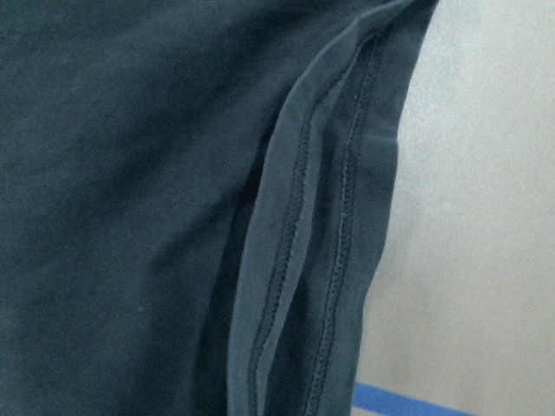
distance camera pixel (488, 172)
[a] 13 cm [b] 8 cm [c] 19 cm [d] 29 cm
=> c
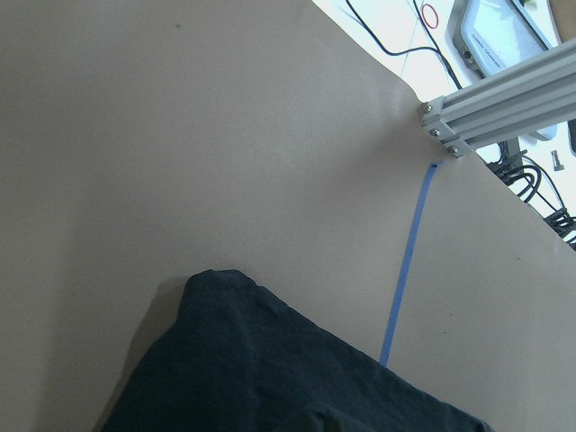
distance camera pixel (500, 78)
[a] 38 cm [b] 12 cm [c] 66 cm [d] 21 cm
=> a
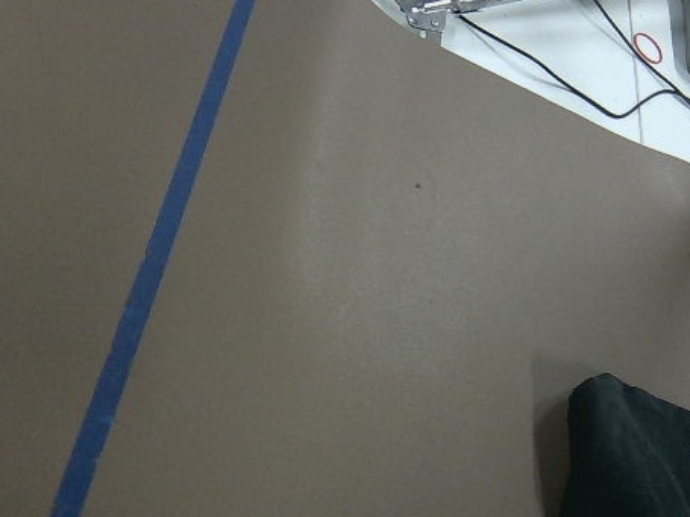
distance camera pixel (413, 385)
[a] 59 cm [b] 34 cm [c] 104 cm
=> b
